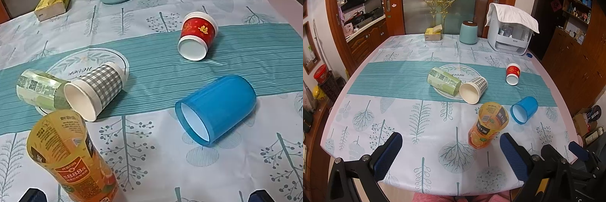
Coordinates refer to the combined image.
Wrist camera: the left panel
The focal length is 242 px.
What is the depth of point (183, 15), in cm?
56.1
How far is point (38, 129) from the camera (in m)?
0.233
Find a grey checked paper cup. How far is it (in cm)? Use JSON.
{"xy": [97, 89], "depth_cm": 35.9}
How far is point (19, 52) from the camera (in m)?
0.606
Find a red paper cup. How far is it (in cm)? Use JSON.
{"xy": [196, 34], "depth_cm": 40.4}
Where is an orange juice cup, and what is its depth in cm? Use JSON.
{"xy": [73, 159], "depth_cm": 21.1}
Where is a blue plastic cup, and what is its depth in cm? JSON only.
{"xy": [215, 108], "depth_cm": 29.9}
